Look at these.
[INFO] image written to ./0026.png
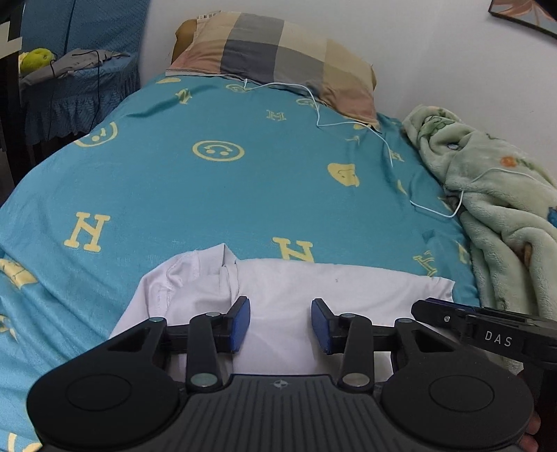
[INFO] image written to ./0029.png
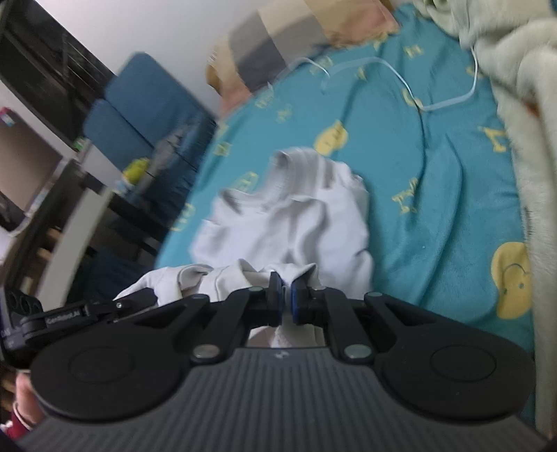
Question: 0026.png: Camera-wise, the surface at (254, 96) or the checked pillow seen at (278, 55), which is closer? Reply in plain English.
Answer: Of the surface at (254, 96) and the checked pillow seen at (278, 55), the one in front from the camera's view is the surface at (254, 96).

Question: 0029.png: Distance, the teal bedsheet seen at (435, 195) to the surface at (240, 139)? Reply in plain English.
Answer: Straight-line distance, the teal bedsheet seen at (435, 195) to the surface at (240, 139): 53.8 centimeters.

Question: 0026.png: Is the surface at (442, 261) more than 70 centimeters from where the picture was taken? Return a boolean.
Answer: false

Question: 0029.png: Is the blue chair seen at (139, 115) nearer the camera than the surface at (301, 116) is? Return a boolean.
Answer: false

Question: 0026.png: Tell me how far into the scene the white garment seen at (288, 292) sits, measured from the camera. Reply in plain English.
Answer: Looking through the camera, the white garment seen at (288, 292) is about 17.2 centimeters away.

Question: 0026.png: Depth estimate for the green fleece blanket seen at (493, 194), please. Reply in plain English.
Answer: The green fleece blanket seen at (493, 194) sits 37.0 centimeters from the camera.

